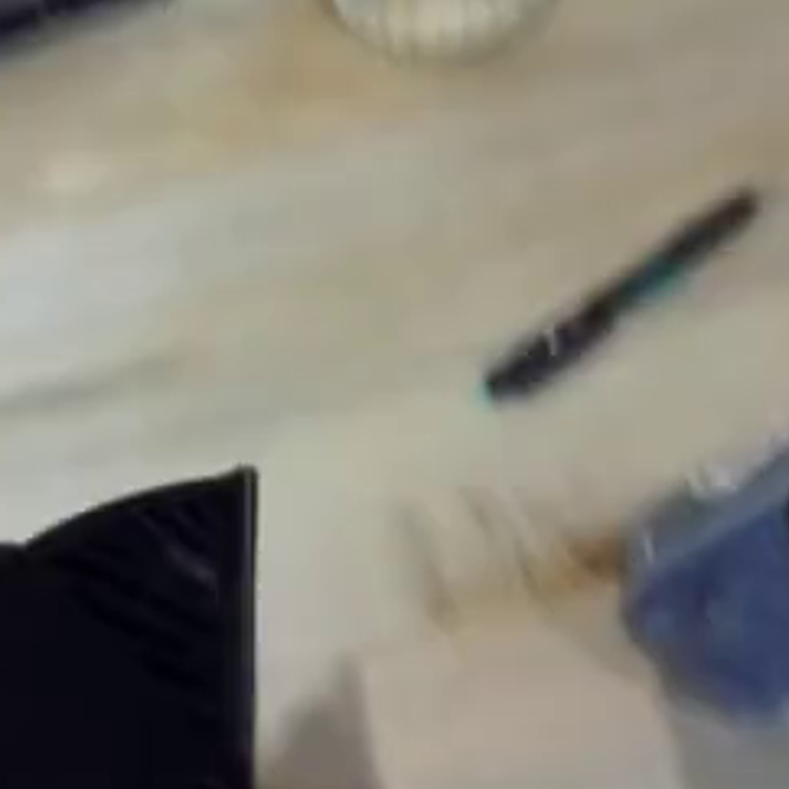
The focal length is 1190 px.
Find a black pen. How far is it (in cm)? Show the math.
Pixel: (546, 357)
Opposite edges: (489, 396), (759, 201)
Span in the image = √((759 − 489)² + (396 − 201)²) = 333 px
True span ≈ 13.1 cm
Distance = focal length × true span / span in the image = 1190 × 13.1 / 333 = 46.8 cm
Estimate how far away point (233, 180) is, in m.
0.51
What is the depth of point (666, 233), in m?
0.46
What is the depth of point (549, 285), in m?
0.46
